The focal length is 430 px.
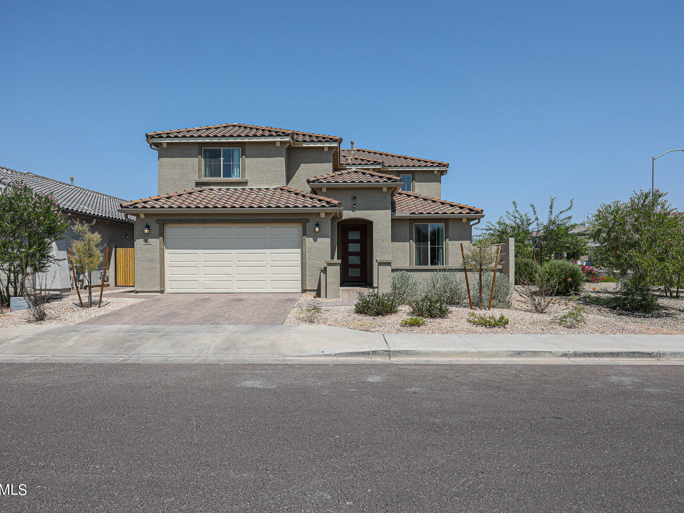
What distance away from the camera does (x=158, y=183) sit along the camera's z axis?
18316 millimetres

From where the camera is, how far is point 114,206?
2409 centimetres

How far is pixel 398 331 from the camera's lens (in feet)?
31.2

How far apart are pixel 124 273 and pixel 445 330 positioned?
15.4 m

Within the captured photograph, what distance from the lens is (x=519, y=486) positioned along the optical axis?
134 inches

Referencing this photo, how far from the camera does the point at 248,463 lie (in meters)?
3.70

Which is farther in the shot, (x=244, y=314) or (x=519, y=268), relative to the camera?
(x=519, y=268)

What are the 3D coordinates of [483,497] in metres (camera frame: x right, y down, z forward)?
(1.04, 1.78, 3.24)

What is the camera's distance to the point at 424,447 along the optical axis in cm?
408

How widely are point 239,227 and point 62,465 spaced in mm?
12524

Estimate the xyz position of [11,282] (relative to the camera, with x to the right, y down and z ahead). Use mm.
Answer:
(-10009, 782, 12722)

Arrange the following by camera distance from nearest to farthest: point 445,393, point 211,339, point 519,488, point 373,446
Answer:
point 519,488 < point 373,446 < point 445,393 < point 211,339

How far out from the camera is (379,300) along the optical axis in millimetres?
11265

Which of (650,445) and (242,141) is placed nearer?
(650,445)

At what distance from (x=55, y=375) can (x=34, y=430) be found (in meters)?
2.46

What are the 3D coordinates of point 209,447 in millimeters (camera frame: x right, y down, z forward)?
(-1234, 1778, 3979)

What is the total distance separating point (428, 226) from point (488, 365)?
11.9 m

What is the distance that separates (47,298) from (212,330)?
7747 millimetres

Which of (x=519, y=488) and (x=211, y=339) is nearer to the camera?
(x=519, y=488)

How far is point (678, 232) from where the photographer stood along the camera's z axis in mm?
12082

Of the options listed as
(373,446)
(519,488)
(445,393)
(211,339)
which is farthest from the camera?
(211,339)

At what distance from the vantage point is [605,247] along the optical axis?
12.8m

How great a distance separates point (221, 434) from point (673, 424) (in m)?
4.70
